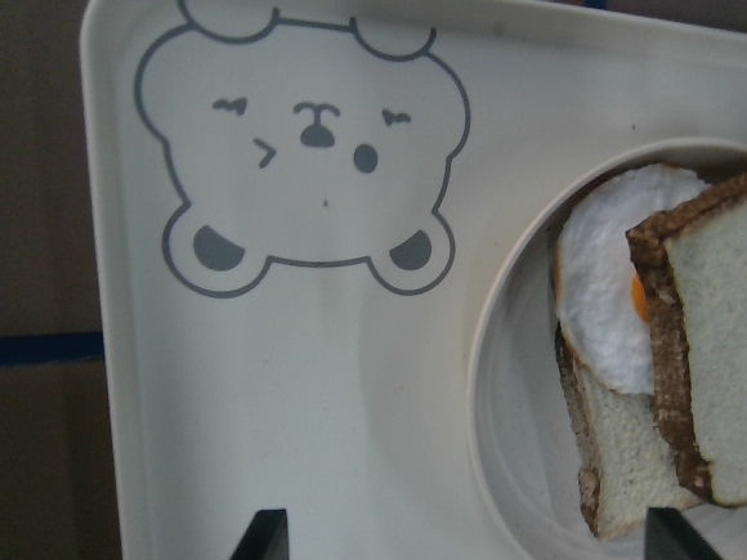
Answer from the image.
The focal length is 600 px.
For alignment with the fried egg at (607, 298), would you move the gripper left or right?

right

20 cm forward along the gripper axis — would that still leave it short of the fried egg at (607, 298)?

no

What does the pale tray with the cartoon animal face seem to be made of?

It seems to be made of smooth plastic.

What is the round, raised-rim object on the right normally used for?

It is normally used for holding or serving food.

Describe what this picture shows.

A white tray printted with a winking cartoon bear face holds a round dish containing two slices of bread and a fried egg, with dark gripper tips at the bottom edge.

